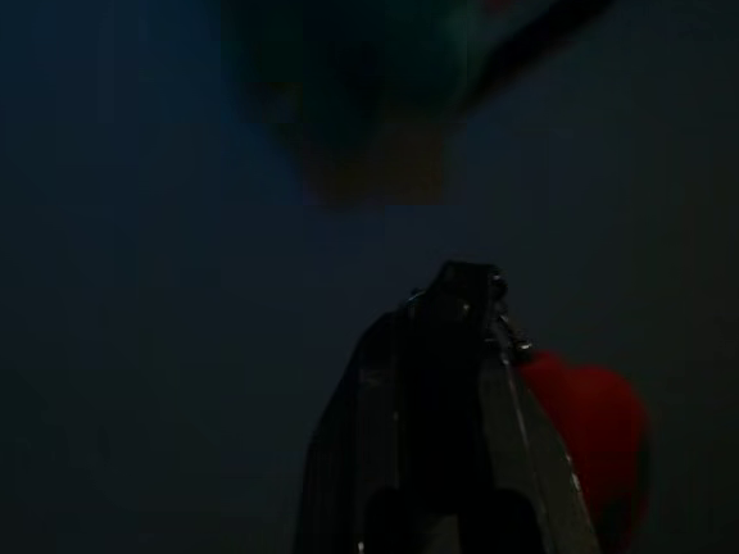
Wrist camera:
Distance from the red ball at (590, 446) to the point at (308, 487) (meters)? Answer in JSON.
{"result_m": 0.049}

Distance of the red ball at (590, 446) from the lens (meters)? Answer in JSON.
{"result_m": 0.086}

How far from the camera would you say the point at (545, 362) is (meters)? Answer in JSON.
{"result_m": 0.101}

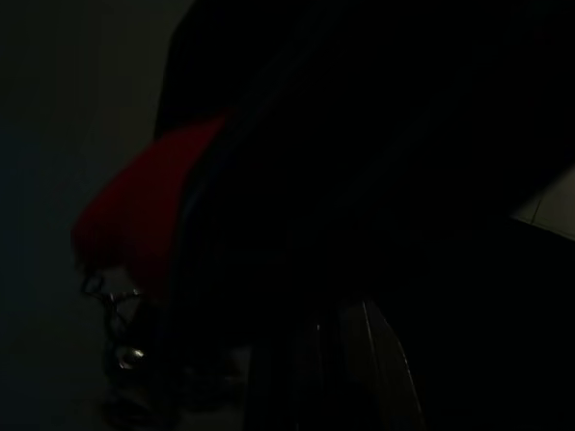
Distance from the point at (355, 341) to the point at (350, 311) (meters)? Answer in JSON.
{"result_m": 0.006}

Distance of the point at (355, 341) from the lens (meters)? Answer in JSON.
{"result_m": 0.077}

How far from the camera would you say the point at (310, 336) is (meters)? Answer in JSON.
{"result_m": 0.076}

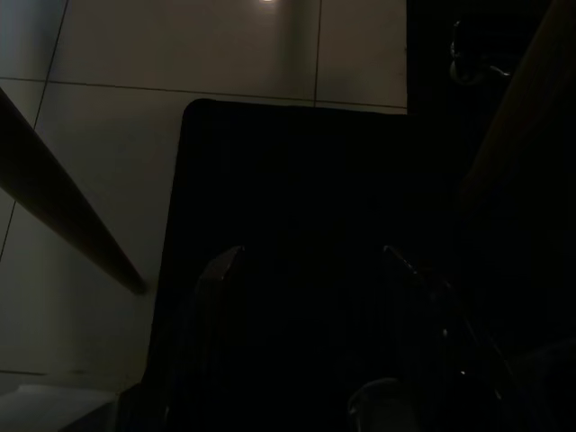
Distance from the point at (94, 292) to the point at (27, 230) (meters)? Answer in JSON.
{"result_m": 0.205}

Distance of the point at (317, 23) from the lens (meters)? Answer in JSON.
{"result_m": 0.880}

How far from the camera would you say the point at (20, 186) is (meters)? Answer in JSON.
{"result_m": 0.317}

